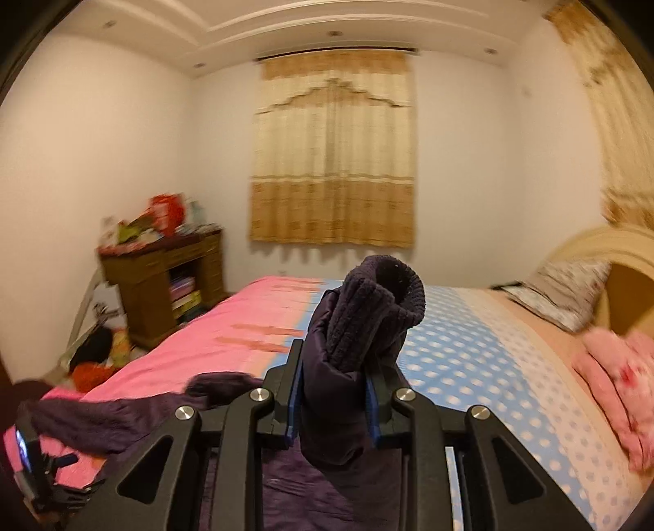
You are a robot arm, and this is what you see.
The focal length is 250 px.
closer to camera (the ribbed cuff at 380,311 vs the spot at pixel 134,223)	the ribbed cuff at 380,311
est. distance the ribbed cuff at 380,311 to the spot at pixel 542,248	6.8 feet
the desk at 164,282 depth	5.0 feet
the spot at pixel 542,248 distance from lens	4.6 feet
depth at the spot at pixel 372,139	5.7 feet
